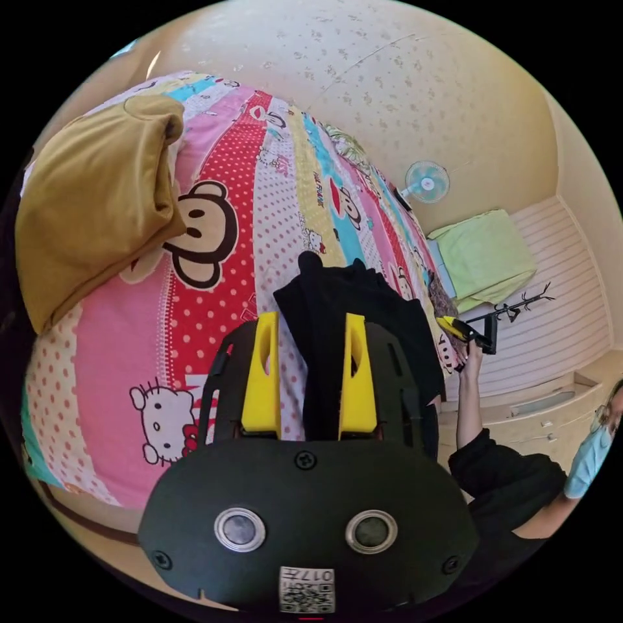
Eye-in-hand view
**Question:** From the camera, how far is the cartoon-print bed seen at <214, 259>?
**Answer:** 7.9 in

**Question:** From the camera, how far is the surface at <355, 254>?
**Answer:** 16.8 in

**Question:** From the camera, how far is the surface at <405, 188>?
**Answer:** 46.9 in

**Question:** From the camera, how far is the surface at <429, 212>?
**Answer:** 61.0 in

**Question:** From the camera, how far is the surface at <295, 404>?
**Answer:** 8.1 in

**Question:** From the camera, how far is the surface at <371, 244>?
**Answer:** 20.6 in

